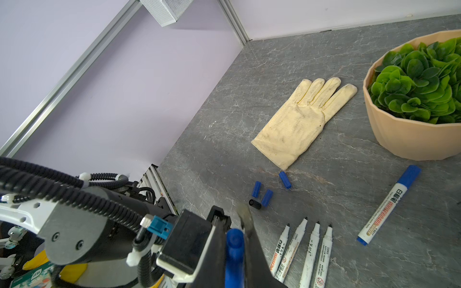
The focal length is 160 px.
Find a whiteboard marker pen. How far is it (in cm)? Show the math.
Position in the image: (404, 183)
Opposite edges: (360, 242), (416, 166)
Span in pixels = sqrt((416 - 360)**2 + (242 - 166)**2) = 94 px
True span ~ 13.7 cm
Distance = focal length * true span / span in pixels = 160 * 13.7 / 94 = 23.3 cm
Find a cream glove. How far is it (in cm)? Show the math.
Position in the image: (293, 127)
Opposite edges: (267, 157), (337, 77)
Span in pixels = sqrt((337 - 267)**2 + (157 - 77)**2) = 106 px
True span ~ 24.5 cm
Distance = focal length * true span / span in pixels = 160 * 24.5 / 106 = 37.0 cm
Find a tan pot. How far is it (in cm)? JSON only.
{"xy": [415, 140], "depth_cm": 20.2}
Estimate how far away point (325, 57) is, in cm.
45.7
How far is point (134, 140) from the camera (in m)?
0.660
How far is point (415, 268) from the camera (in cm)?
20.8
